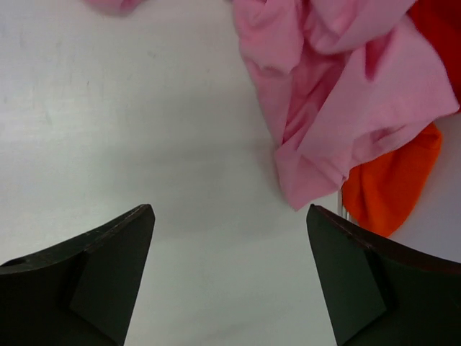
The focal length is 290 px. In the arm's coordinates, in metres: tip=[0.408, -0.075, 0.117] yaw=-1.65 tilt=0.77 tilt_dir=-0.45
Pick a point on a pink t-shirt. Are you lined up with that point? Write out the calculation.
Pink t-shirt: at (346, 108)
Where the gripper would land if lowered straight down: (188, 178)
Offset right in the picture ≈ 0.095 m
Offset up in the picture ≈ 0.057 m
Picture right, in the arm's axes = (cos(yaw), sin(yaw)) = (cos(-1.65), sin(-1.65)) = (-0.079, -0.997)
Picture up, in the arm's axes = (-sin(yaw), cos(yaw)) = (0.997, -0.079)
Move = offset right * picture right + offset up * picture up = 0.095 * (-0.079, -0.997) + 0.057 * (0.997, -0.079) = (0.049, -0.099) m
Target = tip + move = (0.408, -0.075) + (0.049, -0.099) = (0.457, -0.174) m
Length of the move = sqrt(0.049^2 + (-0.099)^2) = 0.110 m
Lined up (within 0.02 m)? 0.110 >= 0.02, so no
